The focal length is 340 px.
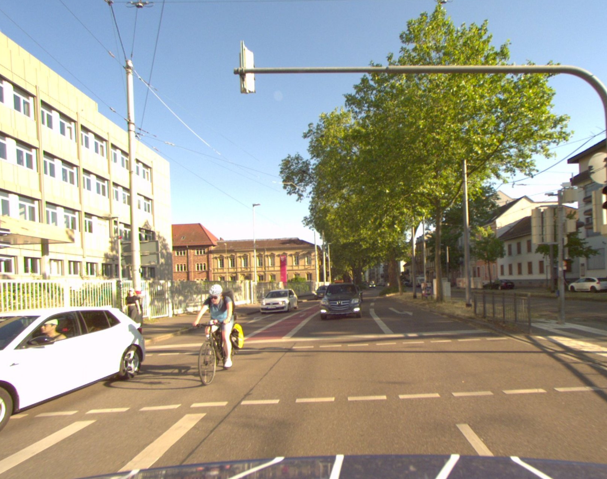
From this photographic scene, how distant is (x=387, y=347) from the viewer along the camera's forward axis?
26.4 ft

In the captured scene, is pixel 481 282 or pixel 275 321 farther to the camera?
pixel 481 282

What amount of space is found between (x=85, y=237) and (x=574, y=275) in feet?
194

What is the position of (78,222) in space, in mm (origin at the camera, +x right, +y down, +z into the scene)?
(-22988, -1451, 38636)

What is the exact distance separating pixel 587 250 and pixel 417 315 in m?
29.0

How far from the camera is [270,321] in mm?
16614

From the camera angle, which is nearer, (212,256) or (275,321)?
(275,321)

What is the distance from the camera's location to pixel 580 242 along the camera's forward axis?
32.6 meters

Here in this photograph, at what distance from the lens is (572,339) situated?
735cm

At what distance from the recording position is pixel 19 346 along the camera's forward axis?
4718 millimetres

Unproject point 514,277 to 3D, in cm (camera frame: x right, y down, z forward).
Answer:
(3413, 596, 5128)

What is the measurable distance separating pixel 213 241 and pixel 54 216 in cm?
4259

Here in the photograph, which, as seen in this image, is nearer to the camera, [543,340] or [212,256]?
[543,340]

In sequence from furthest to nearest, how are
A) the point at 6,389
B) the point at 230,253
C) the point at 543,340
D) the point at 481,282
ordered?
the point at 230,253 → the point at 481,282 → the point at 543,340 → the point at 6,389

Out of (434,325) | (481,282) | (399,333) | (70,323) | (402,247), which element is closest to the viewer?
(70,323)

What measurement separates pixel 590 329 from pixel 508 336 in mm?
3060

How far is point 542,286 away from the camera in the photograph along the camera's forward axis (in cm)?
4309

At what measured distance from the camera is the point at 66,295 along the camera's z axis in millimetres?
15132

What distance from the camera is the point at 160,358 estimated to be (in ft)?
29.4

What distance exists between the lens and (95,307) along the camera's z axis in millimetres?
14970

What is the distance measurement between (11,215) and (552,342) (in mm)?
38585

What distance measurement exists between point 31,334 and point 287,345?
5648 millimetres

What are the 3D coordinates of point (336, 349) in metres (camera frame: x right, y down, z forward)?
(0.86, 2.78, 8.24)
